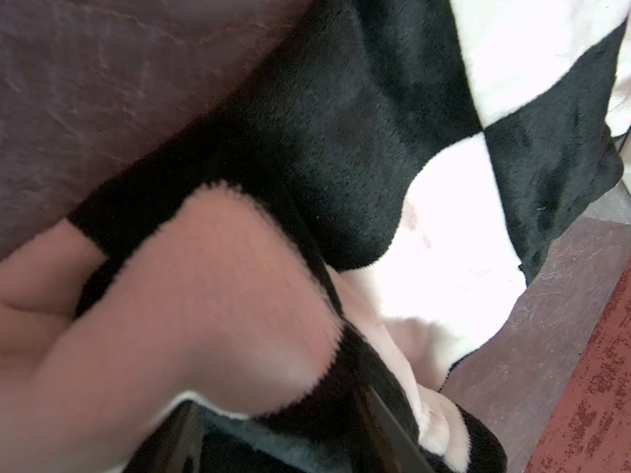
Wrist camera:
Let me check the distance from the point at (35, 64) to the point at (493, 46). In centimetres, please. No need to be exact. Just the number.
16

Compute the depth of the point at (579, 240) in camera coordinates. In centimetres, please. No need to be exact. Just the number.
41

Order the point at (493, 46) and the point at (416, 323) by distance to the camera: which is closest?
point at (493, 46)

